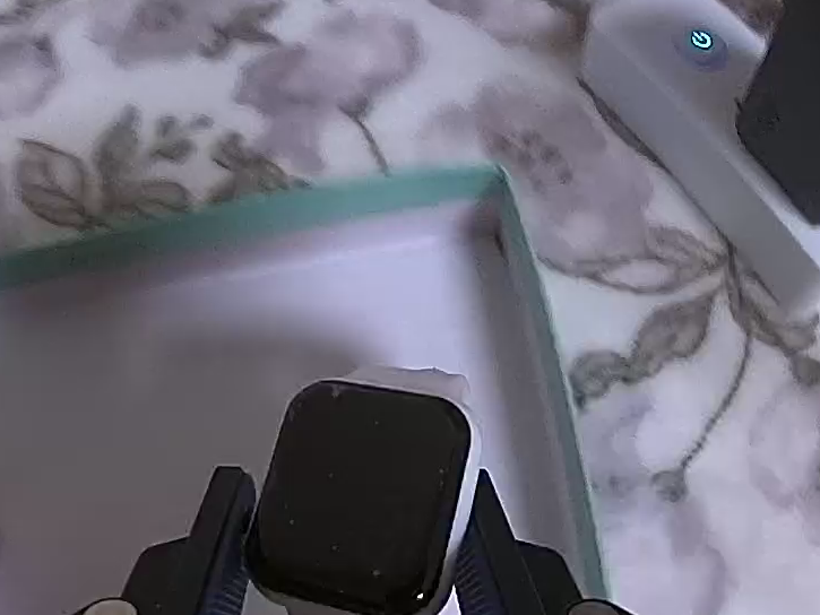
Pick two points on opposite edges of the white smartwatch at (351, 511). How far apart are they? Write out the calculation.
True span ≈ 3.0 cm
Opposite edges: (262, 489), (460, 538)
Span in pixels = √((460 - 262)² + (538 - 489)²) = 204 px
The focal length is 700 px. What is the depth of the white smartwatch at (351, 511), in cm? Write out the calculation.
Depth = focal length × true span / span in pixels = 700 × 3.0 / 204 = 10.3 cm
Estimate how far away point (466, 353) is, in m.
0.188
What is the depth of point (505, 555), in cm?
8.9
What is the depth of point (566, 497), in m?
0.154
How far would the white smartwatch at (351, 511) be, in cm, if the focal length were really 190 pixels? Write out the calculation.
Depth = focal length × true span / span in pixels = 190 × 3.0 / 204 = 2.8 cm
